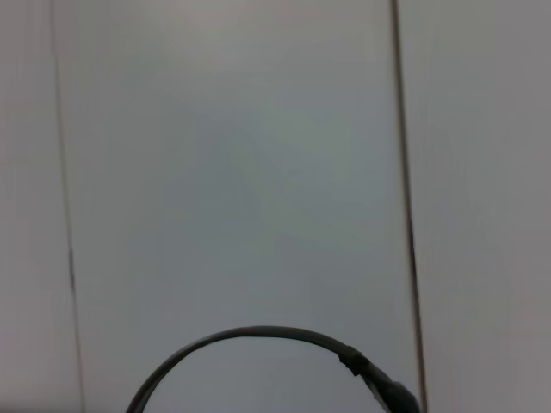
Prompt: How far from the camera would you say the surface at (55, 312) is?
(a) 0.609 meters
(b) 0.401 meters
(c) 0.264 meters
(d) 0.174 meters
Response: a

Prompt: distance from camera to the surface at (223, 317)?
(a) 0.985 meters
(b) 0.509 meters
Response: b

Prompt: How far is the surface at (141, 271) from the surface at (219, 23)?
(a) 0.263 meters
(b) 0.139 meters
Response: a

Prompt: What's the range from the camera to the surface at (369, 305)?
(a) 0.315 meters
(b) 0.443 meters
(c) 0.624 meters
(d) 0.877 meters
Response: b

